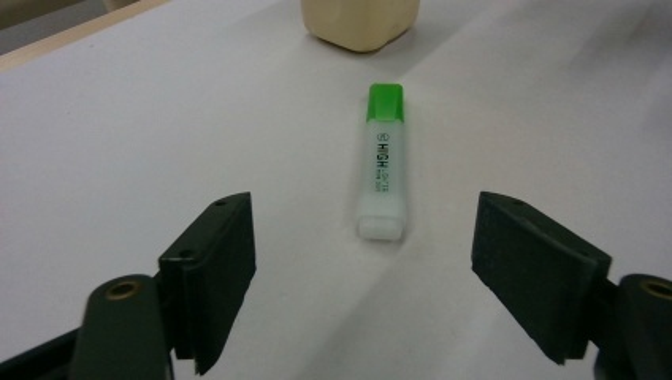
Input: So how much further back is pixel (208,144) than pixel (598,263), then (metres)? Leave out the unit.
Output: 0.176
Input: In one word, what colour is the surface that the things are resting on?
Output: White
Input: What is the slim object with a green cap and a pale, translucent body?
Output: It is a highlighter pen.
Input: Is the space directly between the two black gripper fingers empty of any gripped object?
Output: Yes, the gripper isn't holding anything.
